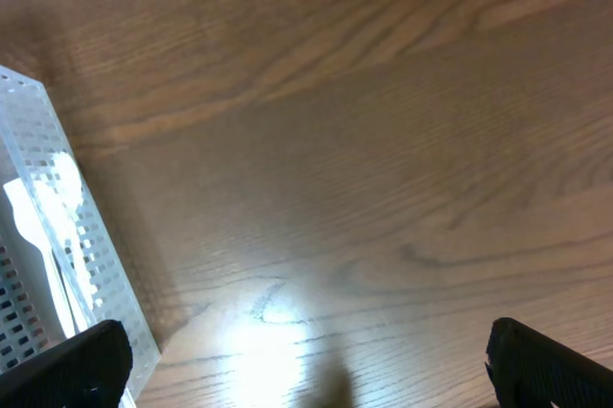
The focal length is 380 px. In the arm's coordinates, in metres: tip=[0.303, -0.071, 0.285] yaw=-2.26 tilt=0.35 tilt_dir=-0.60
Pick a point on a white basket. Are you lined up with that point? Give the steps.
White basket: pixel (7, 327)
Going straight down, the gripper lands at: (311, 219)
Offset right in the picture ≈ -0.296 m
Offset up in the picture ≈ -0.105 m
Picture right, in the arm's axes = (cos(yaw), sin(yaw)) = (cos(-2.26), sin(-2.26)) = (-0.636, -0.772)
Picture up, in the arm's axes = (-sin(yaw), cos(yaw)) = (0.772, -0.636)
Move = offset right × picture right + offset up × picture up = -0.296 × (-0.636, -0.772) + (-0.105) × (0.772, -0.636) = (0.107, 0.295) m
New position = tip + move = (0.303, -0.071) + (0.107, 0.295) = (0.410, 0.224) m
Length of the move = √(0.107² + 0.295²) = 0.314 m
Lined up (within 0.02 m)? 0.314 ≥ 0.02, so no
